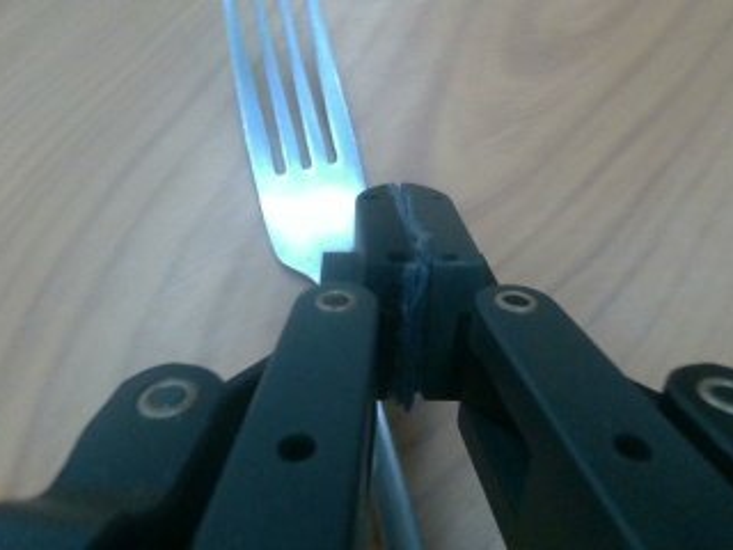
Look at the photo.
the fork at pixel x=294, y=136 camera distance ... 11.2 centimeters
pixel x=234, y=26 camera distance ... 11.3 centimeters
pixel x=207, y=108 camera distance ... 11.2 centimeters
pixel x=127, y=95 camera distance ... 11.1 centimeters
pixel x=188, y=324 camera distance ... 10.6 centimeters
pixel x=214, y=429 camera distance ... 6.2 centimeters
